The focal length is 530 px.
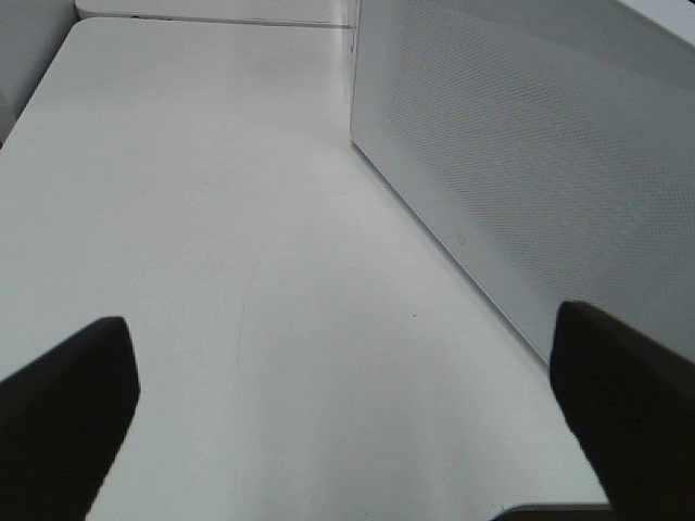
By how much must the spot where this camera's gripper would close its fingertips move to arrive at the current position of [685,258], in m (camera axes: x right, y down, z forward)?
(0.171, -0.021, 0.151)

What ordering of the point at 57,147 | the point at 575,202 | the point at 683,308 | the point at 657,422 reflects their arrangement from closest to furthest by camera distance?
the point at 657,422 < the point at 683,308 < the point at 575,202 < the point at 57,147

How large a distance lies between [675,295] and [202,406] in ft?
0.966

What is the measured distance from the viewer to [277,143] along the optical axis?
21.49 inches

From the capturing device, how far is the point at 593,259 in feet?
1.060

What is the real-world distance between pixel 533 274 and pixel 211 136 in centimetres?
34.4

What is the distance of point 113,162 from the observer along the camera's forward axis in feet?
1.686

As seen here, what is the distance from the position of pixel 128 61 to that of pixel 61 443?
2.022 ft

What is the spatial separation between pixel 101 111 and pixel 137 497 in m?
0.393

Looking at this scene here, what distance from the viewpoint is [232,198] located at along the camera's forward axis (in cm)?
49.3

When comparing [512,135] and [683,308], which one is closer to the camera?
[683,308]

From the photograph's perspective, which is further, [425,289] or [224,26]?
[224,26]

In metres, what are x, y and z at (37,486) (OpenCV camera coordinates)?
(-0.048, 0.039, 0.085)

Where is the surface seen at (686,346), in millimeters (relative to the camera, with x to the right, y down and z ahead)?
(183, 59, 290)

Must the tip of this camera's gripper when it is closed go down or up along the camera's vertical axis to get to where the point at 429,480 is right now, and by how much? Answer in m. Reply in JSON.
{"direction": "down", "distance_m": 0.123}

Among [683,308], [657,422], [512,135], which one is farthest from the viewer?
[512,135]

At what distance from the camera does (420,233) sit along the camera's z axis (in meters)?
0.478

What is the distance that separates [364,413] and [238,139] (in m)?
0.308

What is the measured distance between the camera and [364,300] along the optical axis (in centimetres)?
42.9

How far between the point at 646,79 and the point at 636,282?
111 millimetres

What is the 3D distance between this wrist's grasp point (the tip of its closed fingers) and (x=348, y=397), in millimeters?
267

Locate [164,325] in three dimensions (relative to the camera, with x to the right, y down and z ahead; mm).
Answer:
(-136, 66, 404)

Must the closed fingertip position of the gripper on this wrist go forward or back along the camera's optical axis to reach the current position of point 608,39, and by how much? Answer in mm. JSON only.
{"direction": "forward", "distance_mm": 146}

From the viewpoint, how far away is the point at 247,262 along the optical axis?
0.447 metres

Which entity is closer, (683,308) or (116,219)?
(683,308)

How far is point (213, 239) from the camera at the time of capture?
1.509 ft

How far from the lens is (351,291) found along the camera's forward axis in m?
0.434
